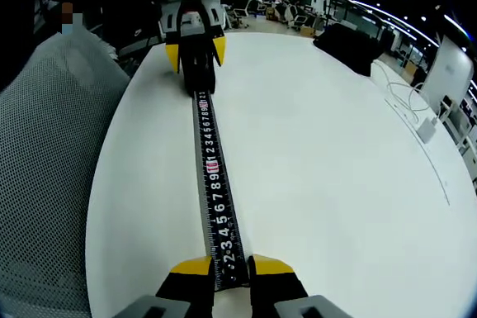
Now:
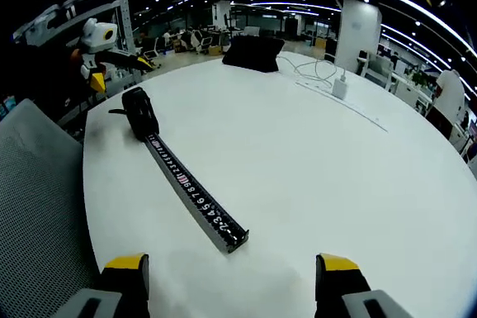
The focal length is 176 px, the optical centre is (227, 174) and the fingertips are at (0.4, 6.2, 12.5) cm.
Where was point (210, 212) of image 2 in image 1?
[220, 219]
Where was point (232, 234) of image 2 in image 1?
[232, 262]
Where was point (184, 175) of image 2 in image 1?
[216, 161]
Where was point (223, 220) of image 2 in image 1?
[230, 236]
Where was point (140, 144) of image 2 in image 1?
[188, 98]
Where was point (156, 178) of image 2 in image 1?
[185, 148]
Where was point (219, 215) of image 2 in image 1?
[229, 228]
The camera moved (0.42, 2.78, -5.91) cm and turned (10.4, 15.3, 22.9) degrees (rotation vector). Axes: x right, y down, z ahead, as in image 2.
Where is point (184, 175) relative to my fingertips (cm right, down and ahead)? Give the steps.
Match in image 1: (216, 161)
Lens distortion: small
Corrected for the turn = (216, 161) rotated by (-10.4, -15.3, -22.9) degrees = (170, 208)
Parallax in y = 208 - 175 = 33 px
Pixels from centre = 208 - 174 = 34 px
Depth = (focal length · move down - pixels from centre · move ahead) / parallax = (176 · 2.78 - 34 · (-5.91)) / 33 = (489.28 - (-200.94)) / 33 = 690.22 / 33 = 20.9 cm
Right of the camera = (x - centre x) · depth / focal length = (184 - 227) · 20.9 / 176 = -5.1 cm
Down from the camera = (y - centre y) · depth / focal length = (175 - 174) · 20.9 / 176 = 0.1 cm
From the fingertips = (right, down, depth) - fingertips = (-5.1, 0.1, 20.9) - (0.4, 6.2, 12.5) = (-5.5, -6.1, 8.4) cm
Is that point where the fingertips would close? no
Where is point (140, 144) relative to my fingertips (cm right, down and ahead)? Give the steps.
Match in image 1: (188, 98)
Lens distortion: too large to triangulate
Depth by eye ≈ 28.6 cm
Right of the camera ≈ -15.6 cm
Down from the camera ≈ -5.6 cm
From the fingertips = (right, down, depth) - fingertips = (-15.6, -5.6, 28.6) - (0.4, 6.2, 12.5) = (-16.0, -11.8, 16.1) cm
Is that point where the fingertips would close? no
